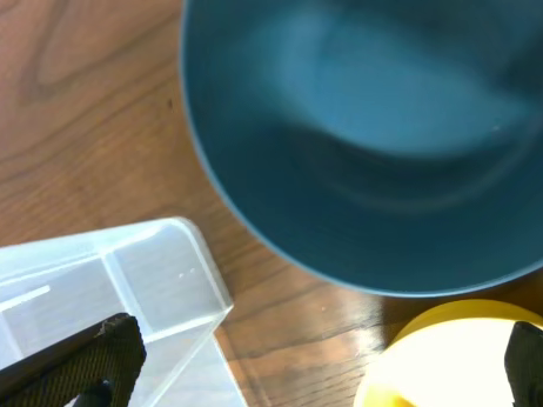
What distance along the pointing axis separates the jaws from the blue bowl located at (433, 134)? 4.6 in
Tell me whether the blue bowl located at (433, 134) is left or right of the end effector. right
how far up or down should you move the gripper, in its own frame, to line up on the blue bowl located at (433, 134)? up: 1.1 in
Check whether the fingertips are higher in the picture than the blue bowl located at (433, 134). no
